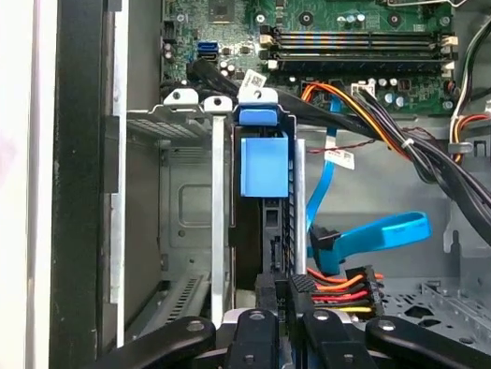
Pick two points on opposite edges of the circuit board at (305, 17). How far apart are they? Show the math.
Actual span ≈ 24.2 cm
Endpoints: (164, 17), (451, 17)
Span in pixels = 451 - 164 = 287 px
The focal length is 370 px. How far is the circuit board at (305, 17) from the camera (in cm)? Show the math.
Depth = focal length · actual span / span in pixels = 370 · 24.2 / 287 = 31.2 cm
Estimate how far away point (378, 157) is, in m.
0.325
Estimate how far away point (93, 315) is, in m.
0.143
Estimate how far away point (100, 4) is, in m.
0.149
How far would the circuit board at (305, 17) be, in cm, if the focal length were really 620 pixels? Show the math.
Depth = focal length · actual span / span in pixels = 620 · 24.2 / 287 = 52.3 cm
